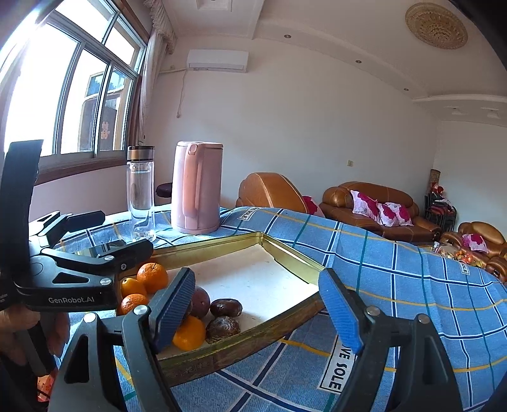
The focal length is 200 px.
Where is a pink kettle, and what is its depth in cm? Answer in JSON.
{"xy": [198, 160], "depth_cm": 37.9}
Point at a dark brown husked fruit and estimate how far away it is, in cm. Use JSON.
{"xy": [231, 308], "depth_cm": 20.9}
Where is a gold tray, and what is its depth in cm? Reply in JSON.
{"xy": [190, 365], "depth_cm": 12.7}
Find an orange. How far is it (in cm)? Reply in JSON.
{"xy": [189, 337], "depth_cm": 15.5}
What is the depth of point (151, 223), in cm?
39.8
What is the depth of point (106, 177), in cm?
133.1
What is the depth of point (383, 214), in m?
2.150
